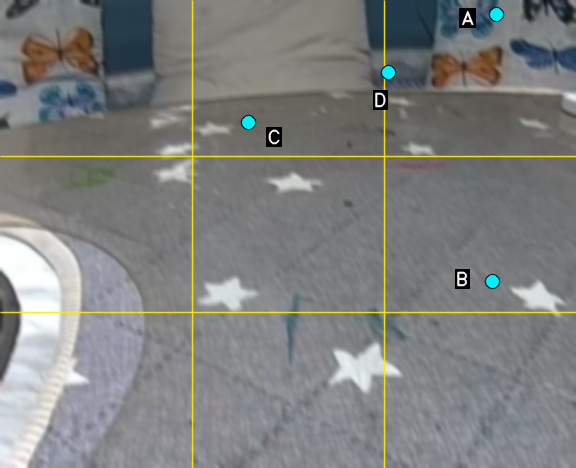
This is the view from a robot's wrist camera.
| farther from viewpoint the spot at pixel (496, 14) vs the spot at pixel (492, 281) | the spot at pixel (496, 14) |
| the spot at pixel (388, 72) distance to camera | 180.9cm |
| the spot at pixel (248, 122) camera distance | 46.5cm |
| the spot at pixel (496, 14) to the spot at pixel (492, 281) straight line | 171.4cm |
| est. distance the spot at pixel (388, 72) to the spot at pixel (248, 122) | 143.5cm |
